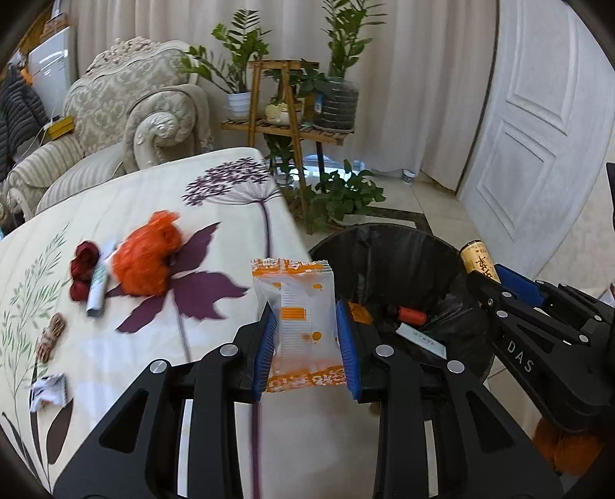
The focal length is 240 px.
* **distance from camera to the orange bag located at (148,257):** 0.141 m
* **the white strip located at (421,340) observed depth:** 0.300 m
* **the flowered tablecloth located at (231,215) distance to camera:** 0.225 m
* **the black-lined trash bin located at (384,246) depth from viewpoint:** 0.337 m
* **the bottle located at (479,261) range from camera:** 0.147 m
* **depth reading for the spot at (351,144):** 1.468 m
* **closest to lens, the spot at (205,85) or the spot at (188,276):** the spot at (188,276)
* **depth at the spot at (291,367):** 0.102 m
